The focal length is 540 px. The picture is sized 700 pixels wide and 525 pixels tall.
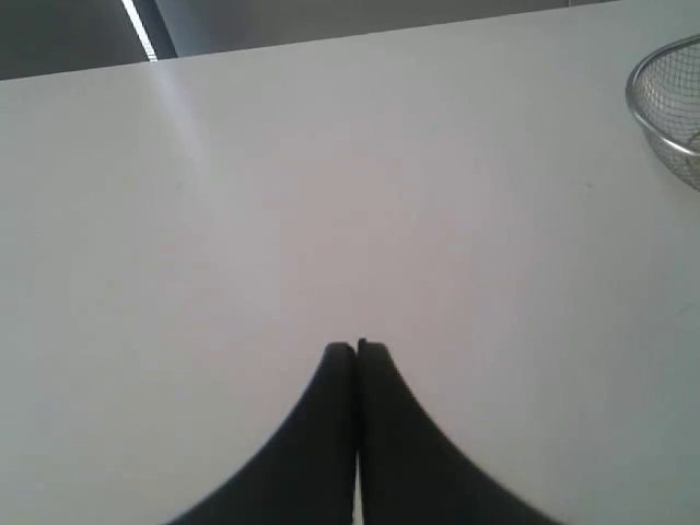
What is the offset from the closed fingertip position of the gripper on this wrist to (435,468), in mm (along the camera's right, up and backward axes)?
(10, 2, 49)

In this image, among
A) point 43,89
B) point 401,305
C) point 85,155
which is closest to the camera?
point 401,305

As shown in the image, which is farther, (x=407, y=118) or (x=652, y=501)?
(x=407, y=118)

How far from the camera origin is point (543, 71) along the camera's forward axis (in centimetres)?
58.0

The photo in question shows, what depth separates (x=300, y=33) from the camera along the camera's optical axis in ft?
2.658

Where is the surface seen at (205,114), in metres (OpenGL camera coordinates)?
(-0.163, 0.141, -0.616)

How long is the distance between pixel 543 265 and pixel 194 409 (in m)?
0.250

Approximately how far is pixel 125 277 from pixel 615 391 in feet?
1.162

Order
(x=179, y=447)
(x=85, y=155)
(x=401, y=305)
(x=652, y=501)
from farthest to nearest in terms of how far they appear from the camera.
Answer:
(x=85, y=155) → (x=401, y=305) → (x=179, y=447) → (x=652, y=501)

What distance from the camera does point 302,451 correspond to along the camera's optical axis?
75 millimetres

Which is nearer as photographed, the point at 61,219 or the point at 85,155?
the point at 61,219

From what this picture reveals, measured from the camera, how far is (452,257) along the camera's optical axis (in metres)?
0.395

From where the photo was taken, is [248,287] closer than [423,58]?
Yes

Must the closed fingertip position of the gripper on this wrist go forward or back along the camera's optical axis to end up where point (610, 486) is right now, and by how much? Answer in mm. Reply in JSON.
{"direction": "forward", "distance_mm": 144}

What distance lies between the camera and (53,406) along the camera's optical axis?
0.346 meters

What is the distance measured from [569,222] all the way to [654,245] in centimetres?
5.7

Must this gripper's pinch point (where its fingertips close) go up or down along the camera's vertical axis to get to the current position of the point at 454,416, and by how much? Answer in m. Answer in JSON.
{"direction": "down", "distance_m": 0.068}

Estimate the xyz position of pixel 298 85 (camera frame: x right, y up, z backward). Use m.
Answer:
(-0.059, 0.180, -0.636)

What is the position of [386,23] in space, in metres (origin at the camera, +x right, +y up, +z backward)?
(0.057, 0.316, -0.796)

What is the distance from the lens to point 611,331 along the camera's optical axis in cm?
33.0

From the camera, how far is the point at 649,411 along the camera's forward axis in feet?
0.948

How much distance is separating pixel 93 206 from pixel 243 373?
269 mm

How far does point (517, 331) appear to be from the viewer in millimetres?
338

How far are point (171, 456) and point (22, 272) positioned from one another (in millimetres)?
243

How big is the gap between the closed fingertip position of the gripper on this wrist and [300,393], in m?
0.220

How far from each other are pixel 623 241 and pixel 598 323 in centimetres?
7.9

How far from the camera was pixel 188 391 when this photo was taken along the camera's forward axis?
0.341m
